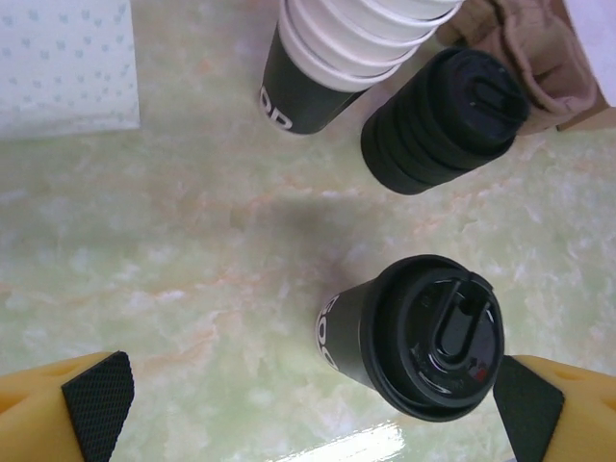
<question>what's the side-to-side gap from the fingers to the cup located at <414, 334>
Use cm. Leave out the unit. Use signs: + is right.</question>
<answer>5.1</answer>
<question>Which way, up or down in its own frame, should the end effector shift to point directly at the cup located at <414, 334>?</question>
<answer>down</answer>
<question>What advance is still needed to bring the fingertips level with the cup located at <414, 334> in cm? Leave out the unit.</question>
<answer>7.3</answer>
